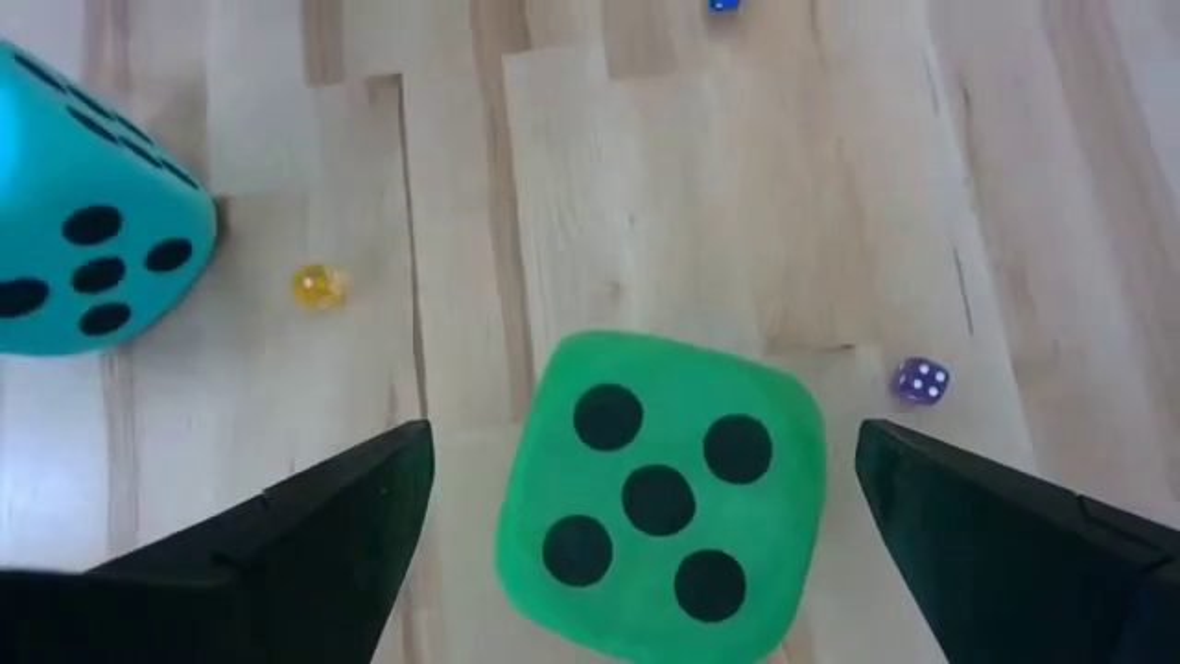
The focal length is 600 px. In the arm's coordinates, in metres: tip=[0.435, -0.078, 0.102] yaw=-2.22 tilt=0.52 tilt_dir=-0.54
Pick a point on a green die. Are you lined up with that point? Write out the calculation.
Green die: pixel (657, 533)
Spot straight below the gripper: (646, 440)
Offset right in the picture ≈ 0.002 m
Offset up in the picture ≈ -0.021 m
Picture right, in the arm's axes = (cos(yaw), sin(yaw)) = (cos(-2.22), sin(-2.22)) = (-0.605, -0.797)
Picture up, in the arm's axes = (-sin(yaw), cos(yaw)) = (0.797, -0.605)
Move = offset right · picture right + offset up · picture up = 0.002 · (-0.605, -0.797) + (-0.021) · (0.797, -0.605) = (-0.018, 0.011) m
Target = tip + move = (0.435, -0.078) + (-0.018, 0.011) = (0.417, -0.067) m
Length of the move = √((-0.018)² + 0.011²) = 0.021 m
Lined up (within 0.02 m)? 0.021 ≥ 0.02, so no
